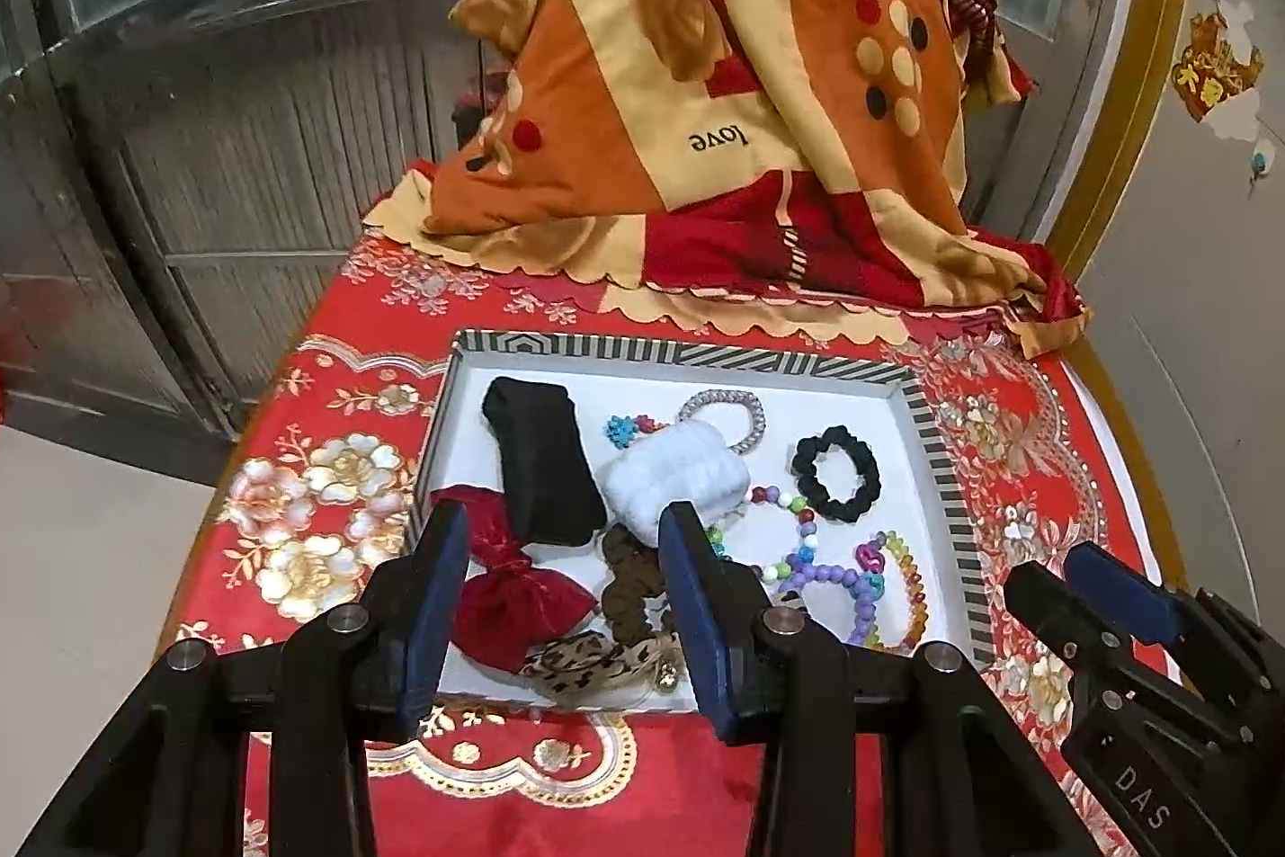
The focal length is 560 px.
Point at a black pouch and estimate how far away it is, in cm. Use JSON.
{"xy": [556, 505], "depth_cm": 28.2}
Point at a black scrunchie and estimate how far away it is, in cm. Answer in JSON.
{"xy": [805, 465], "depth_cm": 32.7}
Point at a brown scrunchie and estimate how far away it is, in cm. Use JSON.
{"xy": [630, 558], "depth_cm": 28.0}
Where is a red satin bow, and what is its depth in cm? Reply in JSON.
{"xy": [515, 607], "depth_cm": 25.7}
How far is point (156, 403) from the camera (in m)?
1.195
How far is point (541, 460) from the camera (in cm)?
29.4
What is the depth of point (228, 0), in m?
0.513
